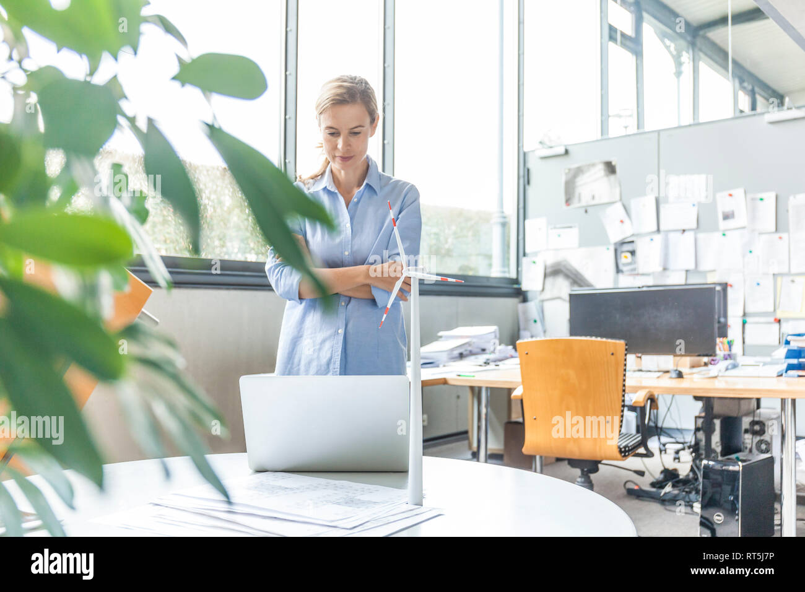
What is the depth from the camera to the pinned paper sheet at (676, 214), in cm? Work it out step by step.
Edges: (659, 216), (697, 216)
Physical span parallel to the image plane ≈ 26.4 cm
Span in the image = 697 - 659 = 38 px
Focal length ≈ 670 px
Distance from the camera = focal length × physical span / span in the image = 670 × 26.4 / 38 = 465.5 cm
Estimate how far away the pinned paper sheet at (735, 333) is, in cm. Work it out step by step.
Edges: (737, 316), (737, 355)
Physical span parallel to the image plane ≈ 25.0 cm
Span in the image = 355 - 316 = 39 px
Distance from the camera = focal length × physical span / span in the image = 670 × 25.0 / 39 = 429.5 cm
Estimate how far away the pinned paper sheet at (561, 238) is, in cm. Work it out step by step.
Edges: (547, 237), (579, 237)
Physical span parallel to the image plane ≈ 24.2 cm
Span in the image = 579 - 547 = 32 px
Distance from the camera = focal length × physical span / span in the image = 670 × 24.2 / 32 = 506.7 cm
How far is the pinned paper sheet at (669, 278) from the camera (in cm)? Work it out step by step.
Edges: (652, 278), (686, 277)
Physical span parallel to the image plane ≈ 23.2 cm
Span in the image = √((686 - 652)² + (278 - 277)²) = 34 px
Distance from the camera = focal length × physical span / span in the image = 670 × 23.2 / 34 = 457.2 cm
